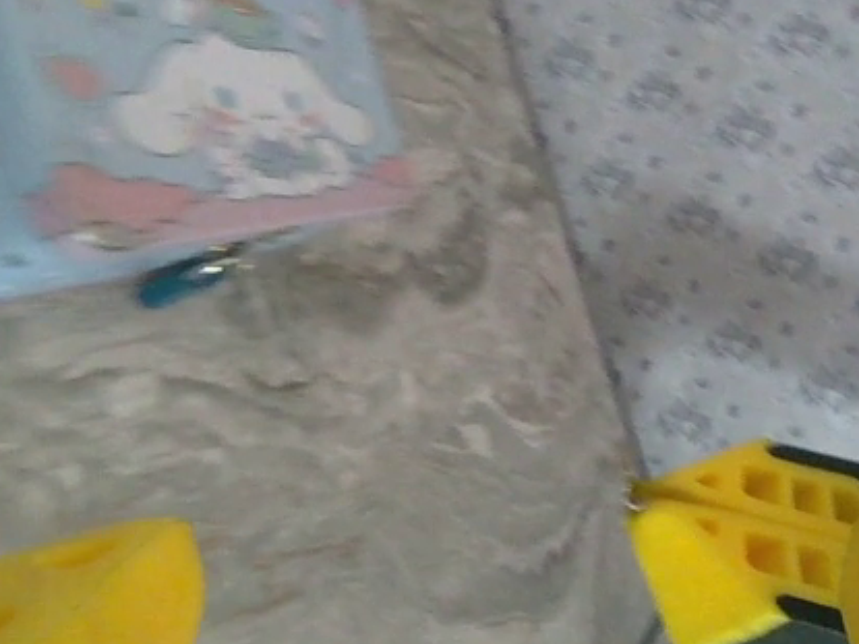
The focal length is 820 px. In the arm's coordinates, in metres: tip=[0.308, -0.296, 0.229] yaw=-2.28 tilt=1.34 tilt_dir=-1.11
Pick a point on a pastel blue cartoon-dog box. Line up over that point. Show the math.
Pastel blue cartoon-dog box: at (119, 65)
Where the gripper would land: left of the image
Offset right in the image ~ -0.013 m, after correcting for the viewing angle (in raw pixels, the point is right of the landing spot)
Offset up in the image ~ 0.161 m
Image right, in the arm's axes = (cos(yaw), sin(yaw)) = (cos(-2.28), sin(-2.28)) = (-0.651, -0.759)
Image up, in the arm's axes = (-sin(yaw), cos(yaw)) = (0.759, -0.651)
Move = offset right * image right + offset up * image up = -0.013 * (-0.651, -0.759) + 0.161 * (0.759, -0.651) = (0.131, -0.095) m
Goal = tip + move = (0.308, -0.296) + (0.131, -0.095) = (0.439, -0.391) m
Length of the move = sqrt(0.131**2 + (-0.095)**2) = 0.162 m
Lined up to begin with (within 0.02 m)? 0.162 >= 0.02, so no
